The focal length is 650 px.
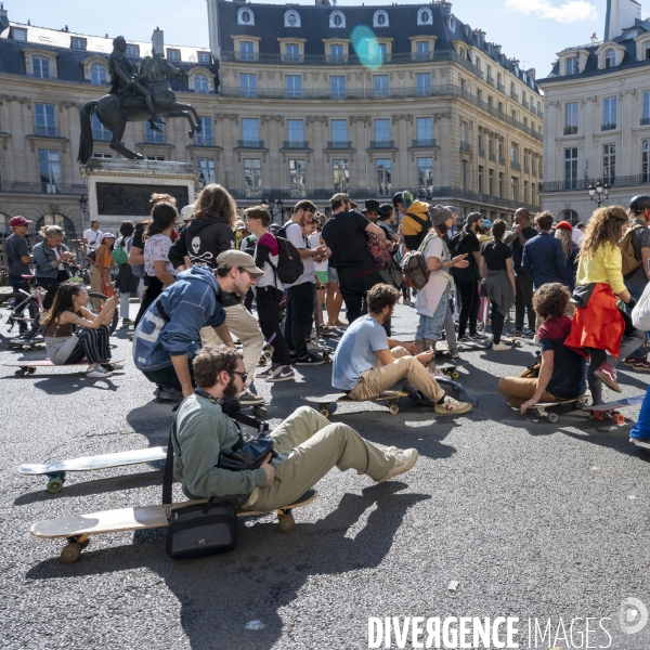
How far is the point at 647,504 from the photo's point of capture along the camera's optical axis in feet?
13.1

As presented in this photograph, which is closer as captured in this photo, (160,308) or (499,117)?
(160,308)

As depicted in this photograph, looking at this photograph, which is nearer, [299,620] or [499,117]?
[299,620]

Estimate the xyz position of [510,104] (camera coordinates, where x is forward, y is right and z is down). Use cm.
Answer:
(6831, 1942, -2305)

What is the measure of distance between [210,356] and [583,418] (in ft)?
12.7

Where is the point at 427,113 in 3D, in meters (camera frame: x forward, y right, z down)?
(55.59, 8.71, -18.02)

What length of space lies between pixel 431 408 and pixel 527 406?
0.95 meters

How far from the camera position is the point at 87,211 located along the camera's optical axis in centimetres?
5016

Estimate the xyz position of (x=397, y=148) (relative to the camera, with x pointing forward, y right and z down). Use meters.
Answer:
(55.59, 6.13, -14.98)

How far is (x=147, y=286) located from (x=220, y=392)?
4593 millimetres

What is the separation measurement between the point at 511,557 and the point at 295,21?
2349 inches

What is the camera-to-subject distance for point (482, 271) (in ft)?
33.2

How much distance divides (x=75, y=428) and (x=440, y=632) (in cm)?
427

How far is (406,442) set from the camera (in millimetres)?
5324

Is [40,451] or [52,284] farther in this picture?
[52,284]

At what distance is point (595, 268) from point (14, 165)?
51.2 metres

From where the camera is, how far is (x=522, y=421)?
5.89m

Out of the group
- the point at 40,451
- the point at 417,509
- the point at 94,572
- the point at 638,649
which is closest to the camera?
the point at 638,649

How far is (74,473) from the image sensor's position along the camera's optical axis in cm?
480

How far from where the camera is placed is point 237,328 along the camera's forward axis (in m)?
6.38

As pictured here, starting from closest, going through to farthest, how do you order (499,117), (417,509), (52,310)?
(417,509) → (52,310) → (499,117)

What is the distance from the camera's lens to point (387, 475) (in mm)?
4230

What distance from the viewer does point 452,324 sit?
850 centimetres
